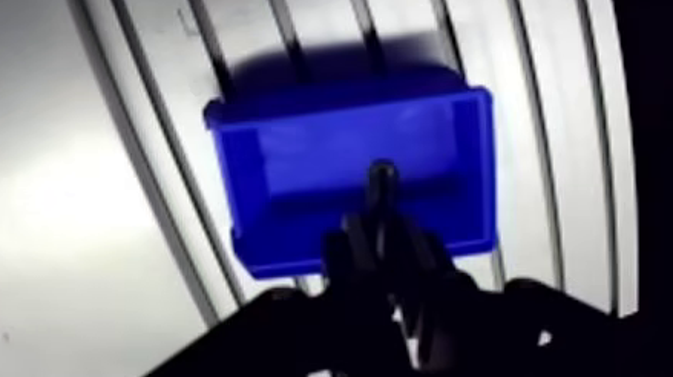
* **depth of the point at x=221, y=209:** 41.9 cm.
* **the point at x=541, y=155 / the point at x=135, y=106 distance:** 29.3 cm.
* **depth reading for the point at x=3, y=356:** 45.9 cm.
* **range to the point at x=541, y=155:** 41.6 cm.
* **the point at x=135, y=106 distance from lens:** 38.8 cm.
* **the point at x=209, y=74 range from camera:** 38.0 cm.
